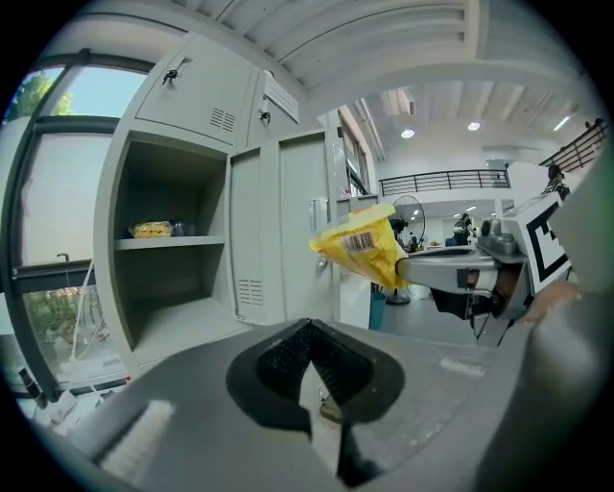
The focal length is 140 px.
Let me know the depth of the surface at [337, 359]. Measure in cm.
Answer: The surface at [337, 359] sits about 6.9 centimetres away.
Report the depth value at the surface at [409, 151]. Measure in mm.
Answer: Depth: 4272 millimetres.
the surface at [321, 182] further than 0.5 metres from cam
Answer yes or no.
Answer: No
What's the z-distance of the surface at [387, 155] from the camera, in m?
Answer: 4.810 metres, roughly.
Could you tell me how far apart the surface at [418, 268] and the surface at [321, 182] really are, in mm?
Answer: Estimated: 219 millimetres.
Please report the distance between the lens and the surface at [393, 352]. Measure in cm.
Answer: It's 5.2 centimetres away.
